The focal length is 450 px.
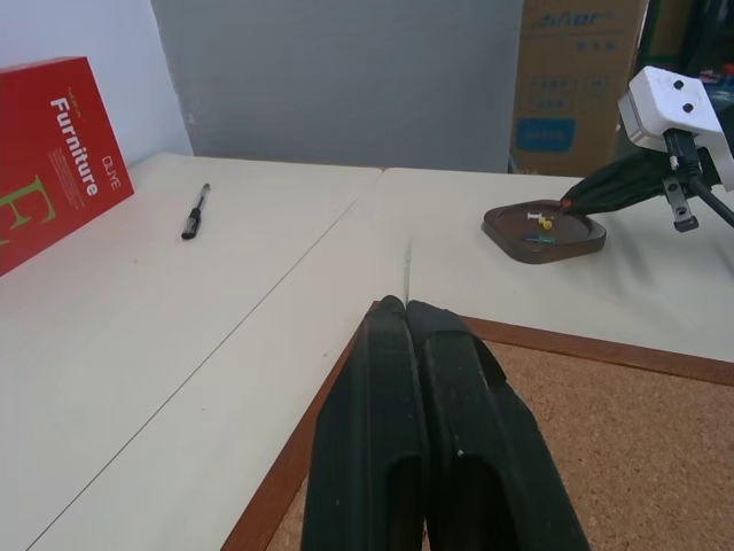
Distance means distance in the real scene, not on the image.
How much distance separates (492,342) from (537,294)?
0.280ft

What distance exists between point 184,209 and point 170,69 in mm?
392

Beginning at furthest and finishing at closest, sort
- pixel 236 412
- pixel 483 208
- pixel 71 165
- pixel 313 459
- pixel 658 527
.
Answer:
1. pixel 71 165
2. pixel 483 208
3. pixel 236 412
4. pixel 658 527
5. pixel 313 459

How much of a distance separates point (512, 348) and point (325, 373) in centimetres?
12.1

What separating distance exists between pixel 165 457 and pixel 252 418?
2.02 inches

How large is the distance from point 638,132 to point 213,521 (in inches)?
12.94

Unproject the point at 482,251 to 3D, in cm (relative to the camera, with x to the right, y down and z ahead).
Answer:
(10.4, -2.0, 41.3)

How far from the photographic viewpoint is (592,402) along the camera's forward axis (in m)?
0.246

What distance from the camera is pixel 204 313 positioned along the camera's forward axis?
0.369m

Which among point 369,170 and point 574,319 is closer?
point 574,319

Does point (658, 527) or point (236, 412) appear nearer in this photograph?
point (658, 527)

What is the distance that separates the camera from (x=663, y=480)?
20.6cm

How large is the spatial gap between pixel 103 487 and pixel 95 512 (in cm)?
1.4

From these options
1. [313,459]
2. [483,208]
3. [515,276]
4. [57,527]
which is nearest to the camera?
[313,459]

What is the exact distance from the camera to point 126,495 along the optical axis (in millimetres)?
237

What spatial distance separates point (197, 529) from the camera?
0.218 metres

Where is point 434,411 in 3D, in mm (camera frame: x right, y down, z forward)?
(9, 19, 62)

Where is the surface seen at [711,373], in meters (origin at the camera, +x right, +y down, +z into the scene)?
(0.194, 0.056, 0.253)

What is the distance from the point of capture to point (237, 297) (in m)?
0.385

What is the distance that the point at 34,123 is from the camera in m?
0.486

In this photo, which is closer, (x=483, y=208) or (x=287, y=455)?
(x=287, y=455)

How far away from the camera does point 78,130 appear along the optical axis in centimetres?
53.6

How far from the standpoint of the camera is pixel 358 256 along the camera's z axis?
0.426m
